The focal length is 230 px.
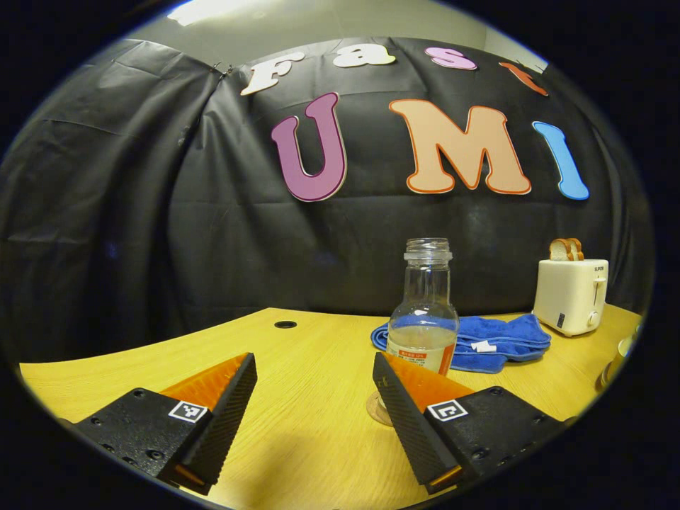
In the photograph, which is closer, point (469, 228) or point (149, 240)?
point (469, 228)

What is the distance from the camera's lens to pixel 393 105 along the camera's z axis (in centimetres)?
47.8

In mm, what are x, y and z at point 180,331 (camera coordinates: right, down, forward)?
(-625, 349, 687)

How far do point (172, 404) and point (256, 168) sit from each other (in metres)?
0.70

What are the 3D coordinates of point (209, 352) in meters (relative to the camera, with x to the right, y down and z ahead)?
(-0.231, 0.201, 0.324)

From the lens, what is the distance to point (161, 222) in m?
0.64

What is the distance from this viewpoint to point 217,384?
87mm

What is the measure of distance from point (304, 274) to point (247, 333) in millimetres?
238

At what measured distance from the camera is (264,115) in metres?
0.60

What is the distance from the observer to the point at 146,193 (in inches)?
21.94

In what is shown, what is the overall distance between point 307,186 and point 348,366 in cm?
48.1

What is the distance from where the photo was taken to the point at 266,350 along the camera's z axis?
35.8cm

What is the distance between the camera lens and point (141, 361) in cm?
22.9

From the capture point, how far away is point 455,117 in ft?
1.42

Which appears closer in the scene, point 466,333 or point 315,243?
point 466,333

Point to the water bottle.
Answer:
(425, 312)

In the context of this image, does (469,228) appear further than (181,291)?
No

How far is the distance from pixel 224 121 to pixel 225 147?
140mm
